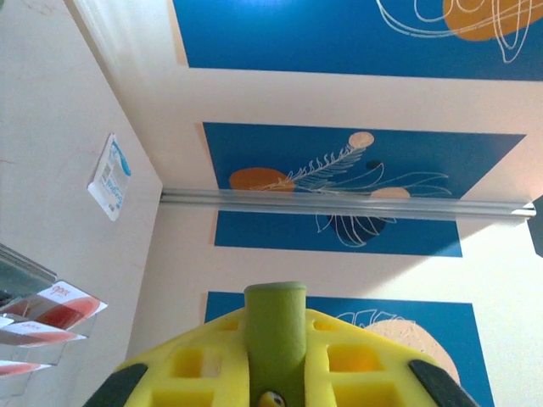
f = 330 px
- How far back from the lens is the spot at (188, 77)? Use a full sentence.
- From the lens, the spot at (188, 77) is about 53.5cm away.
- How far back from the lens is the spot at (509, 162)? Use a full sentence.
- From the lens, the spot at (509, 162) is about 71.6cm away.
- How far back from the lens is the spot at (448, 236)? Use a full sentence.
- From the lens, the spot at (448, 236) is about 85.0cm away.
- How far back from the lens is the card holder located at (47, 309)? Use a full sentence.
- From the lens, the card holder located at (47, 309) is about 26.5cm away.
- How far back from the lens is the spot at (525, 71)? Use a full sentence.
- From the lens, the spot at (525, 71) is about 50.6cm away.
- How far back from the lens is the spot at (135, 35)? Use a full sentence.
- From the lens, the spot at (135, 35) is about 46.8cm away.
